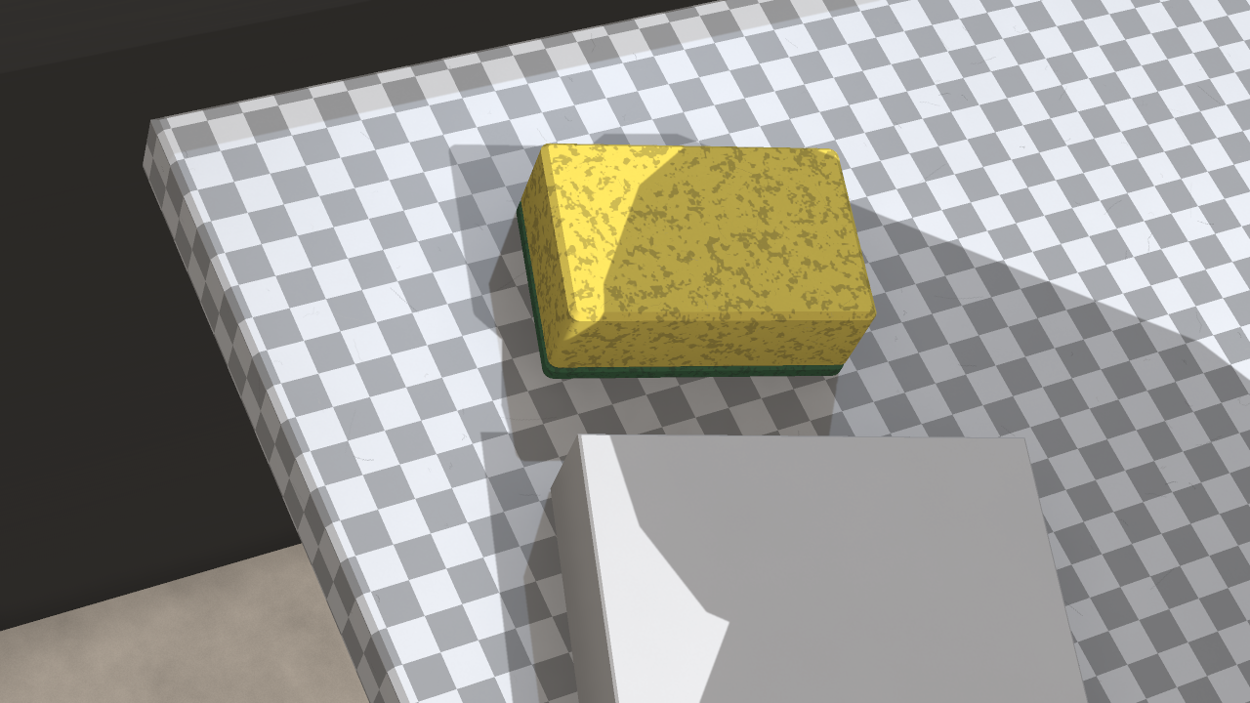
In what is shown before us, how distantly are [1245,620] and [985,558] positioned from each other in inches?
4.38

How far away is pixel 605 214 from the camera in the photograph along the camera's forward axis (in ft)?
2.577

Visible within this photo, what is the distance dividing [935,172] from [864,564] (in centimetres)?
18.6

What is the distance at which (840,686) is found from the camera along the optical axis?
72.3cm

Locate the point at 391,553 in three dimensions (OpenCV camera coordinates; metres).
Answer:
(-0.069, 0.060, 0.748)

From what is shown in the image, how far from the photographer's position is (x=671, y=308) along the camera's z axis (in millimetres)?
774

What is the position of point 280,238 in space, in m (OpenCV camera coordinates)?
(-0.108, -0.035, 0.795)

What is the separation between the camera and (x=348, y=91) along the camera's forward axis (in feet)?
2.727

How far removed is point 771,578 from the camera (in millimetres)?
735

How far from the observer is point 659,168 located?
80.0cm

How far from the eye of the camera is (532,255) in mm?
804

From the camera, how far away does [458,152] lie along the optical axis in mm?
830

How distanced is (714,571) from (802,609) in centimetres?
2.8

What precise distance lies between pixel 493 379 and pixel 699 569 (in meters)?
0.101

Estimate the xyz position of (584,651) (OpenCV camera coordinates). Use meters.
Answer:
(-0.012, 0.087, 0.734)

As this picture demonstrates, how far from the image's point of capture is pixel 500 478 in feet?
2.530

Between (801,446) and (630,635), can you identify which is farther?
(801,446)

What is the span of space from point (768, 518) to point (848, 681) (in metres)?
0.054

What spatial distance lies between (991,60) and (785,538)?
248mm

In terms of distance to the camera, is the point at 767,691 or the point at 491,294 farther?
the point at 491,294
